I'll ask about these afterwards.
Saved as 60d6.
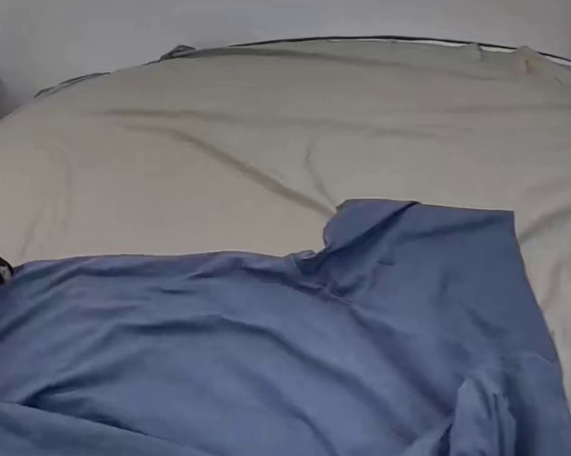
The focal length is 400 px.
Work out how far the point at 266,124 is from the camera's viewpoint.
Around 25.0 inches.
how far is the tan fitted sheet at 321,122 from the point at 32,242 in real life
Around 18.2 inches.
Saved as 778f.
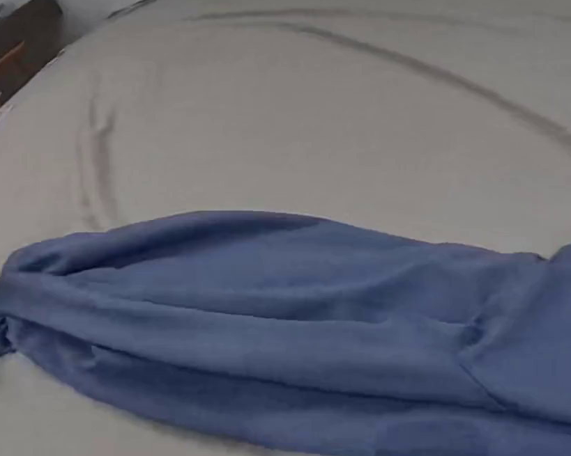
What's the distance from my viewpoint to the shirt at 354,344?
Around 8.2 inches.
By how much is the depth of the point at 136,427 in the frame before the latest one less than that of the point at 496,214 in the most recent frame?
1.5 inches.
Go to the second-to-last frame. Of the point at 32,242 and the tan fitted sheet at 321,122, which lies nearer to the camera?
The point at 32,242.
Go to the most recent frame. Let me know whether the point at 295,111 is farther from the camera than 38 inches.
No.
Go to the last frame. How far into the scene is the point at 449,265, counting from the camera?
Around 9.2 inches.
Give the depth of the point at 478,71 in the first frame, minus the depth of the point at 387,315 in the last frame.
22.6 inches.
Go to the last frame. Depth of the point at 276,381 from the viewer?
Around 8.4 inches.
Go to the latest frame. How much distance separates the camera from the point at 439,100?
Around 15.8 inches.
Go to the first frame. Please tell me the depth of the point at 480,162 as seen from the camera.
Around 19.0 inches.
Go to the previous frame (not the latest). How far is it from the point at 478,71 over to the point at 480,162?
Around 18.2 inches.
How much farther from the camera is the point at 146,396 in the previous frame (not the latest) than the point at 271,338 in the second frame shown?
1.6 inches.
